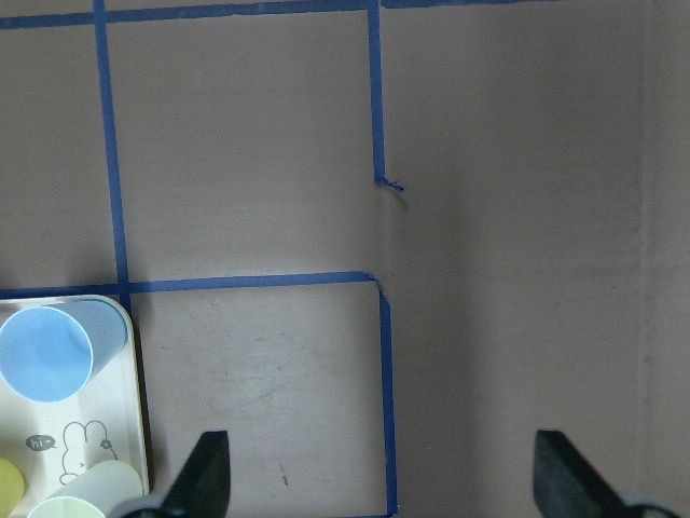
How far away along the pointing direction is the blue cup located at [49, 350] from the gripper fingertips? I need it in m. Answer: 0.27 meters
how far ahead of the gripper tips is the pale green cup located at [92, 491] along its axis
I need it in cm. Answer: 23 centimeters
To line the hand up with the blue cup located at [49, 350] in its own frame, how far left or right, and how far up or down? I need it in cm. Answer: left by 27 centimeters / down by 5 centimeters
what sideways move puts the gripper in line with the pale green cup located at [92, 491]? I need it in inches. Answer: left by 9 inches
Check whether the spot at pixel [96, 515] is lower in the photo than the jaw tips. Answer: yes
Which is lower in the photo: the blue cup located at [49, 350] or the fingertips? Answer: the fingertips
